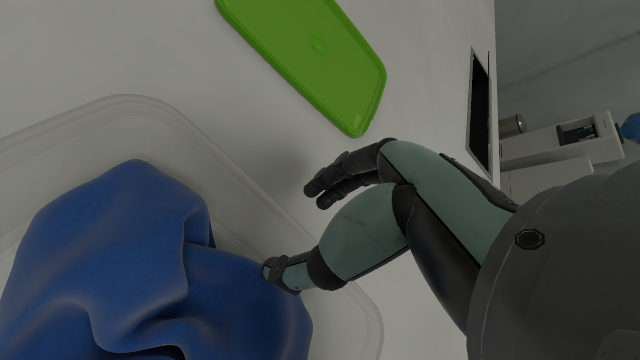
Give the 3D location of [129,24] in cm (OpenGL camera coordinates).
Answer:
(-14.3, 11.6, -17.7)

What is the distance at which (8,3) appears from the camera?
14.1 cm

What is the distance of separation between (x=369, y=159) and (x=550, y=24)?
4111 mm

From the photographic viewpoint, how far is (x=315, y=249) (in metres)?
0.095

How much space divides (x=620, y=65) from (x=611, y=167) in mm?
1302

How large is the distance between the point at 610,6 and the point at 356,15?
3946 millimetres

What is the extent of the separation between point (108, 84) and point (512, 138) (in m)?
3.237

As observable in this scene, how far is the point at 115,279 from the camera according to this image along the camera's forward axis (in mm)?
103

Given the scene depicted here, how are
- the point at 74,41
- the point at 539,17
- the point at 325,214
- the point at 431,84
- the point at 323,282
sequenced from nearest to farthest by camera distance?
1. the point at 323,282
2. the point at 74,41
3. the point at 325,214
4. the point at 431,84
5. the point at 539,17

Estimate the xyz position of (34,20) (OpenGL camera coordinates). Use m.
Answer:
(-0.176, 0.099, -0.146)

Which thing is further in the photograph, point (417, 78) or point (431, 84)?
point (431, 84)

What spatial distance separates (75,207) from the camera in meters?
0.117

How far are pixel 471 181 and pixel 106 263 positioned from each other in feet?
0.476

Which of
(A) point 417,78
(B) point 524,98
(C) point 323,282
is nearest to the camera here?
(C) point 323,282

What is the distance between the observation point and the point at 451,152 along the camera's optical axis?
473mm

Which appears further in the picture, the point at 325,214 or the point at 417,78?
the point at 417,78

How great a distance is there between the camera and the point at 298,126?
25.3 cm

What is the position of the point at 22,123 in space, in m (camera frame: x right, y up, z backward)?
(-0.169, 0.032, -0.134)

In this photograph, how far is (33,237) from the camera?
109 mm

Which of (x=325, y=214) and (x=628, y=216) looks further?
(x=325, y=214)

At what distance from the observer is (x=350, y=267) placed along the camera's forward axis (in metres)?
0.082

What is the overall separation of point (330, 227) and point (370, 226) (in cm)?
1.7

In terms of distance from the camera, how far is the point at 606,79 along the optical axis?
8.256 ft
